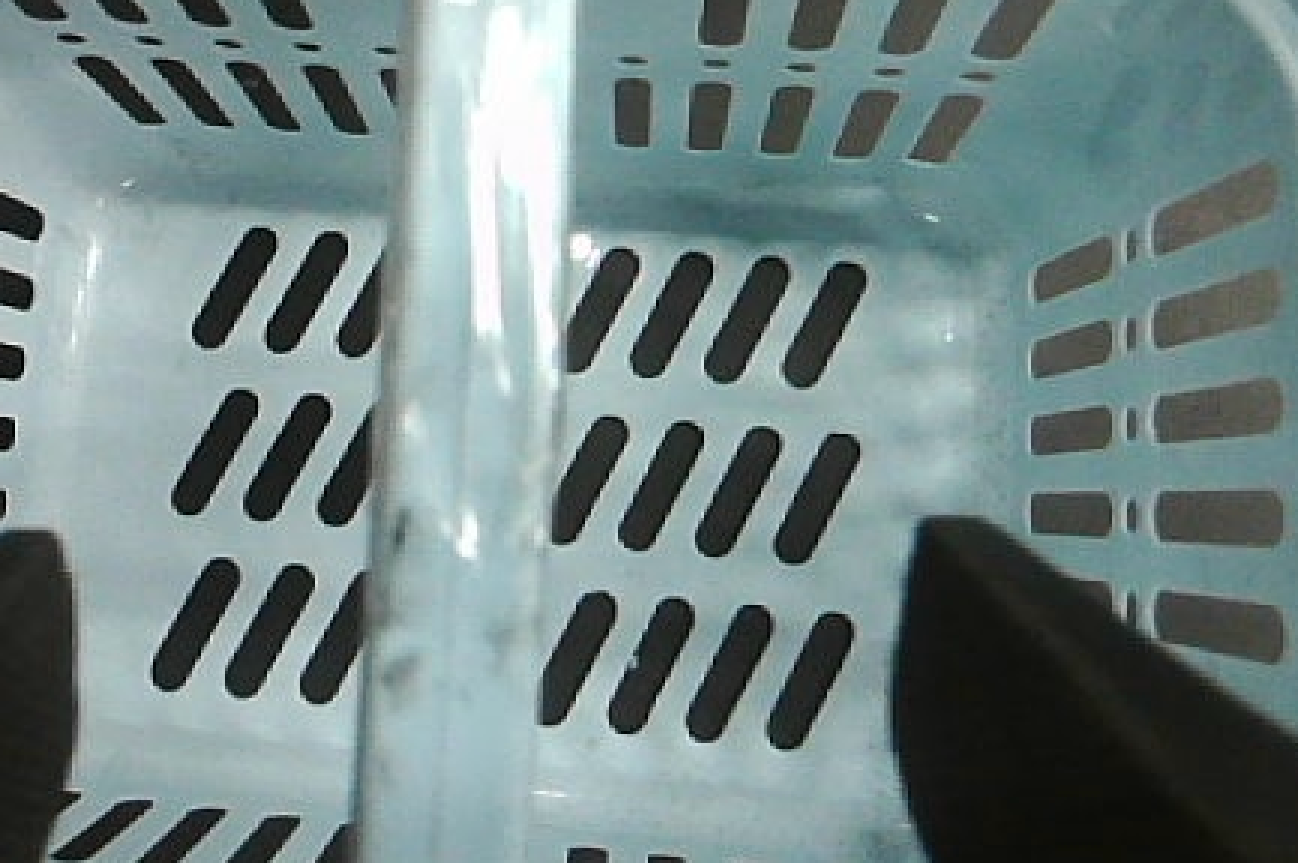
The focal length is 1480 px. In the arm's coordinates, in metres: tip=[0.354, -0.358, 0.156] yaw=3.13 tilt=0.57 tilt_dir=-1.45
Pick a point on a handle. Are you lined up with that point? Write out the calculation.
Handle: pixel (478, 244)
Where the gripper would land: (496, 639)
Error right in the picture ≈ 0.000 m
Error up in the picture ≈ 0.029 m
Picture right, in the arm's axes = (cos(yaw), sin(yaw)) = (cos(3.13), sin(3.13)) = (-1.000, 0.012)
Picture up, in the arm's axes = (-sin(yaw), cos(yaw)) = (-0.012, -1.000)
Move = error right × picture right + error up × picture up = 0.000 × (-1.000, 0.012) + 0.029 × (-0.012, -1.000) = (0.000, -0.029) m
Target = tip + move = (0.354, -0.358) + (0.000, -0.029) = (0.354, -0.387) m
Distance to move = √(0.000² + (-0.029)²) = 0.029 m
Lined up (within 0.02 m)? 0.029 ≥ 0.02, so no
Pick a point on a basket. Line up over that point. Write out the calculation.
Basket: pixel (996, 139)
Where the gripper would land: (496, 639)
Error right in the picture ≈ 0.089 m
Error up in the picture ≈ 0.088 m
Picture right, in the arm's axes = (cos(yaw), sin(yaw)) = (cos(3.13), sin(3.13)) = (-1.000, 0.012)
Picture up, in the arm's axes = (-sin(yaw), cos(yaw)) = (-0.012, -1.000)
Move = error right × picture right + error up × picture up = 0.089 × (-1.000, 0.012) + 0.088 × (-0.012, -1.000) = (-0.090, -0.087) m
Target = tip + move = (0.354, -0.358) + (-0.090, -0.087) = (0.264, -0.445) m
Distance to move = √((-0.090)² + (-0.087)²) = 0.125 m
Lined up before the move (within 0.02 m)? 0.125 ≥ 0.02, so no
